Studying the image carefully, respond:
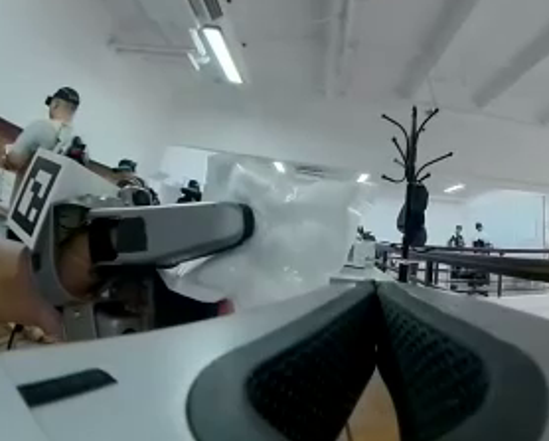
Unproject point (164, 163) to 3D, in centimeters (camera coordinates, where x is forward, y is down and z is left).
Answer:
(610.8, -104.9, 221.1)

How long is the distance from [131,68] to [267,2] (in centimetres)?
248.5

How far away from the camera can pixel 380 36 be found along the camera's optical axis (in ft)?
11.877

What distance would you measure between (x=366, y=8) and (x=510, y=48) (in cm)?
243.6

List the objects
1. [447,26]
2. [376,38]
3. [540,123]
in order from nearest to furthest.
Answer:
[447,26] → [376,38] → [540,123]

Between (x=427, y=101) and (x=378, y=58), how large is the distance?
5.053 feet

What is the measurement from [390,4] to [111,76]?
410.9cm

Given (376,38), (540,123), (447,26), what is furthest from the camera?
(540,123)

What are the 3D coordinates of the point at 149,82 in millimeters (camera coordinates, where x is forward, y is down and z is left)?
(4944, -2228, 2300)

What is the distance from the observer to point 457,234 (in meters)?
5.483

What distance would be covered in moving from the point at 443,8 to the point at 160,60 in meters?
4.666

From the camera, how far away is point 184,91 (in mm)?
5792

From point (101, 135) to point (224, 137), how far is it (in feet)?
7.288

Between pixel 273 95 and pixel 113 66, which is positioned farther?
pixel 273 95

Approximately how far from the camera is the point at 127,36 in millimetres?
4076

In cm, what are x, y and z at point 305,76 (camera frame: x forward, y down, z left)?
(500.2, -256.9, -45.1)

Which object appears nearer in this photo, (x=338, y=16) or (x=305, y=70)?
(x=338, y=16)

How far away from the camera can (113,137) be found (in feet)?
14.942

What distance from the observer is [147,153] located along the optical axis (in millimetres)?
5452

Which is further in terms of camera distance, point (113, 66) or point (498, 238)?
point (498, 238)

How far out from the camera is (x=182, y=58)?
186.17 inches

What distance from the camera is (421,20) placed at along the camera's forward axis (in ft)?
10.011

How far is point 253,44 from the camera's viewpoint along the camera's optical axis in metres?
4.294
